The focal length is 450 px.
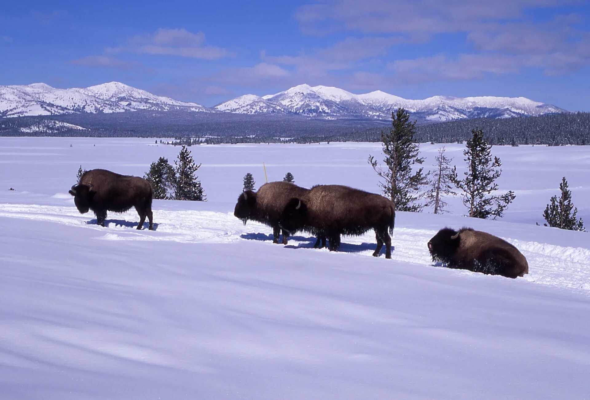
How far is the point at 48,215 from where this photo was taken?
14.7 metres

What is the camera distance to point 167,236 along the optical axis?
11430 millimetres

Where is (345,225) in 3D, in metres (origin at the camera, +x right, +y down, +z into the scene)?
(1.25, 0.63, 11.08)

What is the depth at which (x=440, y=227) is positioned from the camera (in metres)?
15.1

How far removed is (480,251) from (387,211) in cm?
227

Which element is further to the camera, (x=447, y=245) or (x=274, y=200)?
(x=274, y=200)

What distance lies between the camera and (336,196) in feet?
37.0

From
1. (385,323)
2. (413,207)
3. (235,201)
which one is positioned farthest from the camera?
(235,201)

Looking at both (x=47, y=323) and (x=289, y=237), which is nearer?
(x=47, y=323)

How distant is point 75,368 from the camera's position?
2.94 m

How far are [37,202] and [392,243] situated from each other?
587 inches

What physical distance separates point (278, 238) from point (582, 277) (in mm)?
7355

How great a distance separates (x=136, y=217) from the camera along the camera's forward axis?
1623 centimetres

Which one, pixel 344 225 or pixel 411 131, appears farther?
pixel 411 131

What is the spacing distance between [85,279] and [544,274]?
360 inches

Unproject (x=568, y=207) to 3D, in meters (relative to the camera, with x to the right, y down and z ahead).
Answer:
(18.54, 0.54, 30.48)

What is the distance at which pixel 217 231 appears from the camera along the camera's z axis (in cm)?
1345

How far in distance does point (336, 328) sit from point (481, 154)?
34.3m

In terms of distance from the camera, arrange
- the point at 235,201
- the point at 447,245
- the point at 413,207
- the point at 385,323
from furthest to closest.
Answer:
1. the point at 235,201
2. the point at 413,207
3. the point at 447,245
4. the point at 385,323

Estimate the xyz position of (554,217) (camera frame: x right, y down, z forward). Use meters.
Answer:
(17.44, 1.15, 30.23)

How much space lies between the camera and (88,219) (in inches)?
566

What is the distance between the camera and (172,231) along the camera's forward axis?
41.9 ft

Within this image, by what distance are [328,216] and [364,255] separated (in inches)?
50.8
